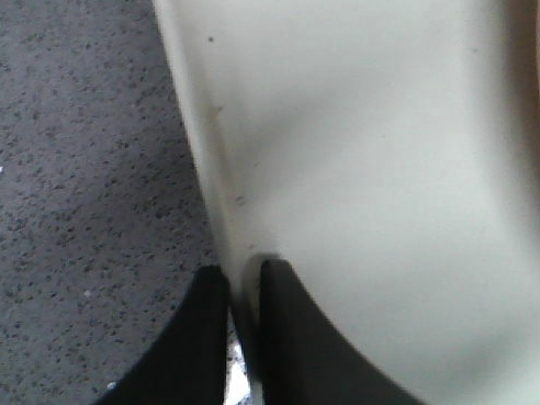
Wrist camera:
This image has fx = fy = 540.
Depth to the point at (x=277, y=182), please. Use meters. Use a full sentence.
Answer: Measured from the camera, the point at (x=277, y=182) is 0.135 m away.
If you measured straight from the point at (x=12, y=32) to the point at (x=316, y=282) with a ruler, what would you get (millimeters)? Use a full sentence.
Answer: The distance from the point at (x=12, y=32) to the point at (x=316, y=282) is 224 mm.
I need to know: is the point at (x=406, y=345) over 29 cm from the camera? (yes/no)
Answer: No.
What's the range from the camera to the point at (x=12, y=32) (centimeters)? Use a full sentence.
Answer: The distance between the lens and the point at (x=12, y=32) is 27.2 cm.
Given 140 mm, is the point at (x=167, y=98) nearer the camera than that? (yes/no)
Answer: No.
